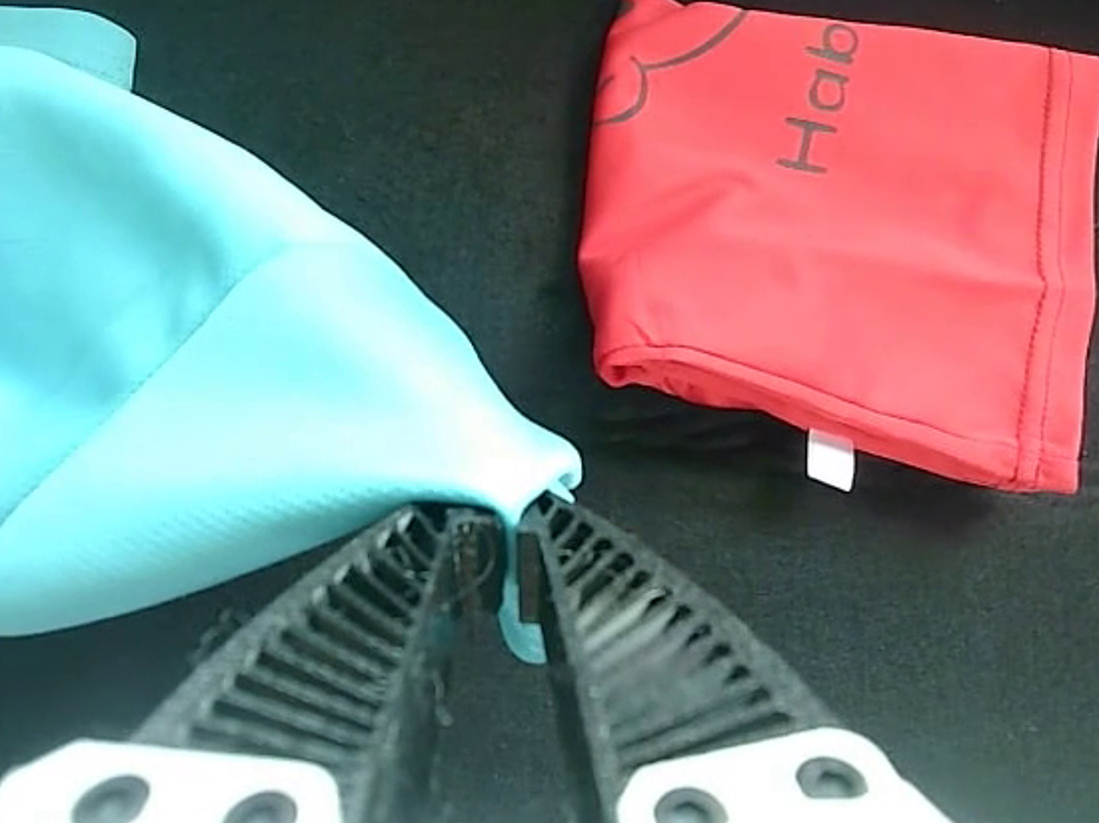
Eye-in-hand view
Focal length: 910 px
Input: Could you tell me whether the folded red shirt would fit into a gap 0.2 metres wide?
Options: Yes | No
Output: Yes
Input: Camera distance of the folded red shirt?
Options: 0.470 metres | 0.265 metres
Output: 0.265 metres
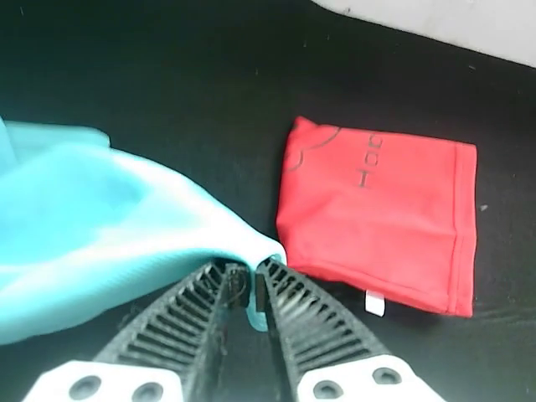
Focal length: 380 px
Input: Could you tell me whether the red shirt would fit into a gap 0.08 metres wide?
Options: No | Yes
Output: No
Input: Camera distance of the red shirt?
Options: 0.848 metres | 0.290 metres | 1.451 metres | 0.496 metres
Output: 0.290 metres
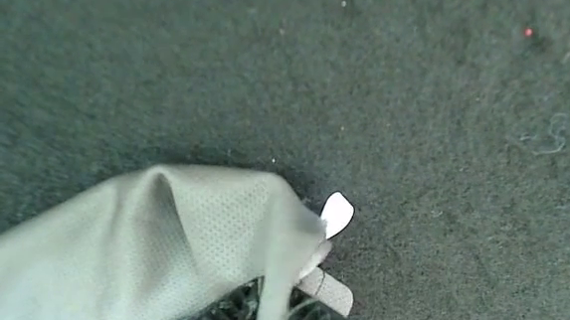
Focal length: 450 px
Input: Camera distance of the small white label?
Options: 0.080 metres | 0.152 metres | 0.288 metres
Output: 0.152 metres
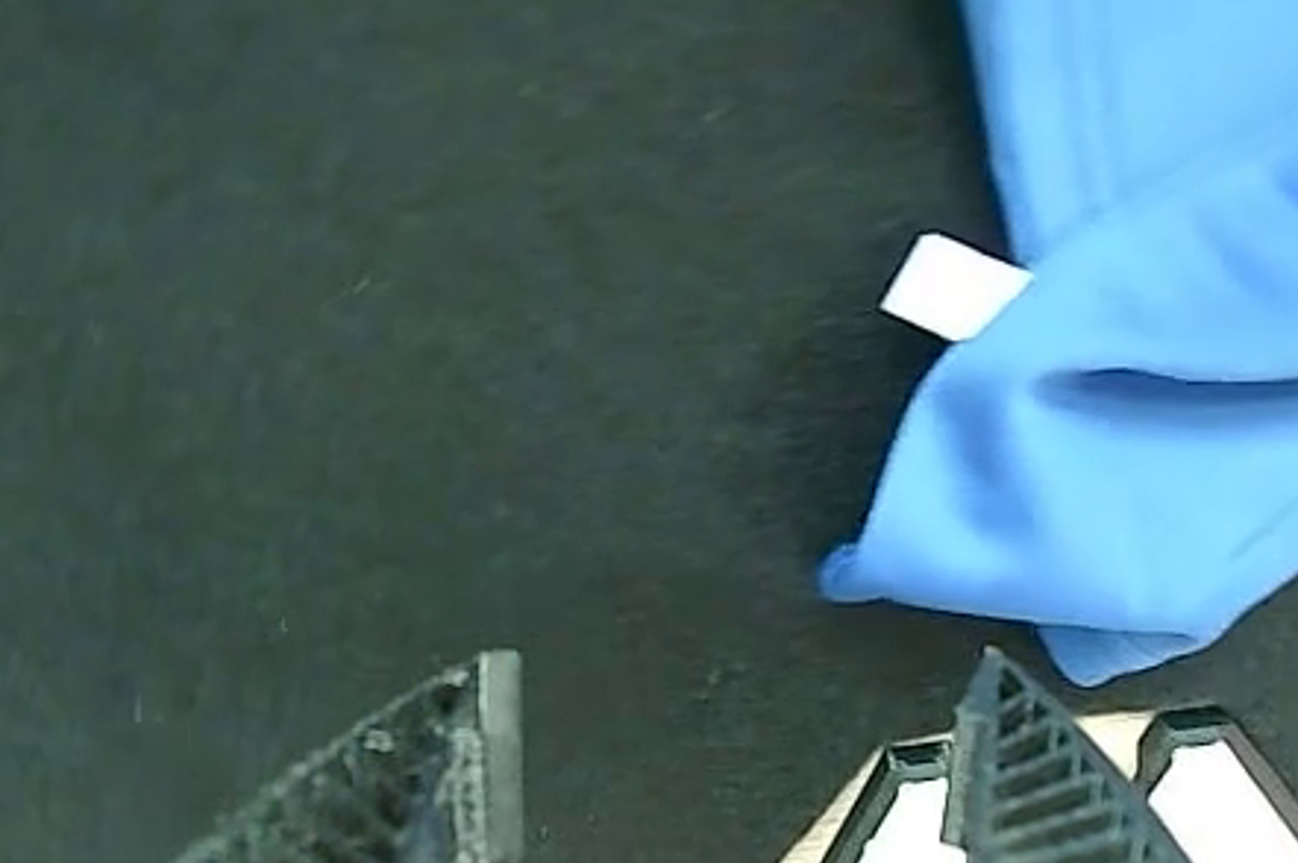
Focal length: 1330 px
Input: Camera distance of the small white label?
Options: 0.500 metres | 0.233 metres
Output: 0.233 metres
